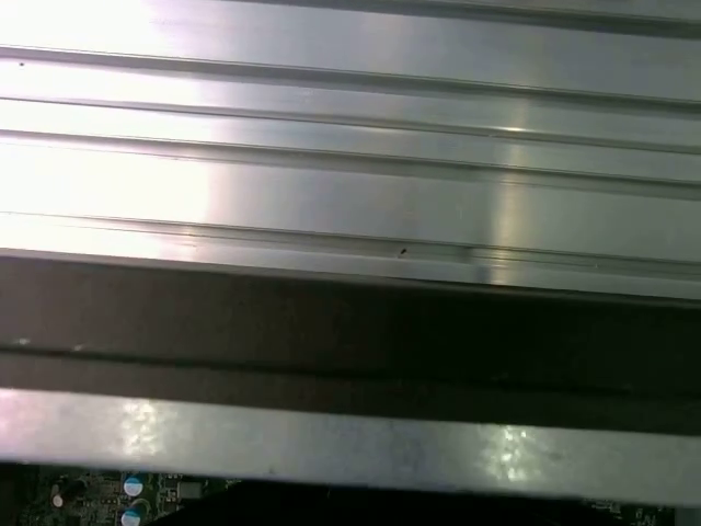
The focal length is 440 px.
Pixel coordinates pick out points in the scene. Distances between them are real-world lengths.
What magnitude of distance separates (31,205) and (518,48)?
0.24 meters

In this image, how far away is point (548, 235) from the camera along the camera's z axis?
19.9 cm

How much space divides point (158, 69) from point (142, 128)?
0.03 m

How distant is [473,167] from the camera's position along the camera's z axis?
205 millimetres

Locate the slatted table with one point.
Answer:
(352, 164)

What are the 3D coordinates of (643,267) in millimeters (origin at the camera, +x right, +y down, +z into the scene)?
(134, 0, 196)

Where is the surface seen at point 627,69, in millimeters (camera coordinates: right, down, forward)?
(130, -94, 201)

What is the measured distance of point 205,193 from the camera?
8.15 inches

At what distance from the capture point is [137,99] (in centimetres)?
20.3

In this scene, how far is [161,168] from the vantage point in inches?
8.11

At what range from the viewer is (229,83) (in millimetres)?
202

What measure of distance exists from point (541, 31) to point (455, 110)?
5.5 cm

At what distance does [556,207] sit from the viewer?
0.20 meters

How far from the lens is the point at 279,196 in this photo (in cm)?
20.7

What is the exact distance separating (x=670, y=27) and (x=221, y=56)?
212 mm
